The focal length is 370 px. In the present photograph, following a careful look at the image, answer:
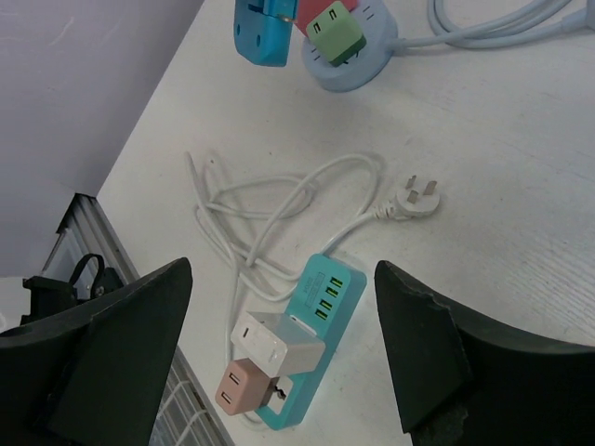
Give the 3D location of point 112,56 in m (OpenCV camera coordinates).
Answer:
(-0.327, -0.303, 0.634)

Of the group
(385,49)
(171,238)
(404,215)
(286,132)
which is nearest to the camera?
(404,215)

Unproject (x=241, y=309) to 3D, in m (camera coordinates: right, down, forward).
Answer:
(-0.064, 0.093, 0.415)

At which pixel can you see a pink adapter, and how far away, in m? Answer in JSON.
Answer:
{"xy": [244, 386], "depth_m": 0.295}

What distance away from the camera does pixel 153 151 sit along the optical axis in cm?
60.8

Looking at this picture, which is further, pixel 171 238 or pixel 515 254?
pixel 171 238

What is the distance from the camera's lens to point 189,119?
566 mm

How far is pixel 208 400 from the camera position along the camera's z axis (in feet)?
1.369

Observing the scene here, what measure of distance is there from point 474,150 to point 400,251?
10.5cm

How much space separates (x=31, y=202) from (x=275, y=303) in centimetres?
58.1

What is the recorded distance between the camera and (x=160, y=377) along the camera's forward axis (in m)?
0.118

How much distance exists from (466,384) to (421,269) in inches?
9.65

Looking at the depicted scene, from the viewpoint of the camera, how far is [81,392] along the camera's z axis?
0.239ft

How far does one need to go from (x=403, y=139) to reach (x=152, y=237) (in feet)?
1.304

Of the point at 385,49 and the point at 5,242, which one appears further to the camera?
the point at 5,242

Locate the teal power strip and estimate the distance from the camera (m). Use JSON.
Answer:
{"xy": [311, 321], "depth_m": 0.323}

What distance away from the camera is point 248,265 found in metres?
0.402

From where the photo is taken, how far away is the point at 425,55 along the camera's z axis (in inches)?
13.73

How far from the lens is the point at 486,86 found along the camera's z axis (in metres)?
0.308
